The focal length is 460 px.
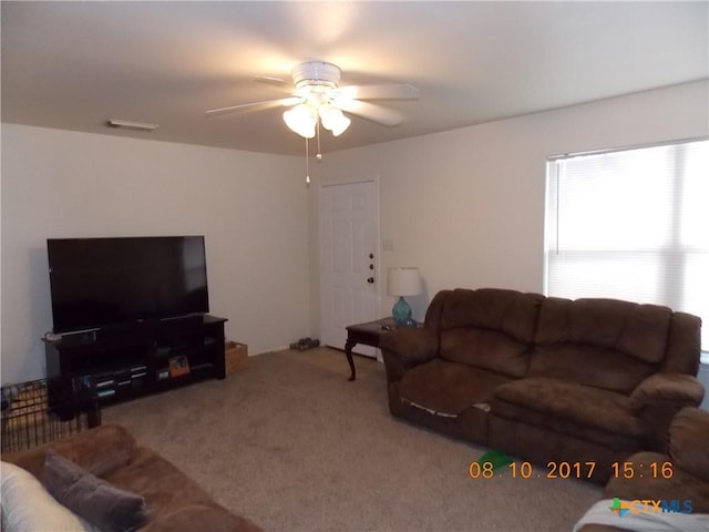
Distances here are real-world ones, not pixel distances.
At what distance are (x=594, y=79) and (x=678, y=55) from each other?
46cm

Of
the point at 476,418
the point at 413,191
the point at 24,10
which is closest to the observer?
the point at 24,10

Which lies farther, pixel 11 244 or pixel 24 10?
pixel 11 244

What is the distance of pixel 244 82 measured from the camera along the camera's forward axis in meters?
2.79

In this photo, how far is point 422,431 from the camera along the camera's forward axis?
3.38 m

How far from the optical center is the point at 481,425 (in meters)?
3.04

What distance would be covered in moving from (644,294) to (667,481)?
1.80m

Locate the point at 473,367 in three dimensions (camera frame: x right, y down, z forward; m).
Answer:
(0.92, 0.78, 3.56)

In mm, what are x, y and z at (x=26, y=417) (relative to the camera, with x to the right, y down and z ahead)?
(-2481, 1142, 3471)

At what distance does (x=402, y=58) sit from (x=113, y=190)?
3199 mm

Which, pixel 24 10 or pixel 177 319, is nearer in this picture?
pixel 24 10

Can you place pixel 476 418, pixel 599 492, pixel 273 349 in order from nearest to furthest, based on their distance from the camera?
pixel 599 492, pixel 476 418, pixel 273 349

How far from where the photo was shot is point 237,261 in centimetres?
530

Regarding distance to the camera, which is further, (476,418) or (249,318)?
(249,318)

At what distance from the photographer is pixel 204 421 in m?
3.64

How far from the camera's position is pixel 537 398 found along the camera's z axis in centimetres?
278

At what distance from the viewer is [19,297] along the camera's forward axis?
3908 millimetres

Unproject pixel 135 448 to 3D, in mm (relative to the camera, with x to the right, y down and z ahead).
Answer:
(-1068, 890, 2244)

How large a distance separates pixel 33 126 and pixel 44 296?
4.76 feet

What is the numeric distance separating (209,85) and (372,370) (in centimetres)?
320

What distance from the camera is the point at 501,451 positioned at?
297 cm

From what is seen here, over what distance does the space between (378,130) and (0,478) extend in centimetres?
368

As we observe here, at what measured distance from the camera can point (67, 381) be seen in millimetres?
3621
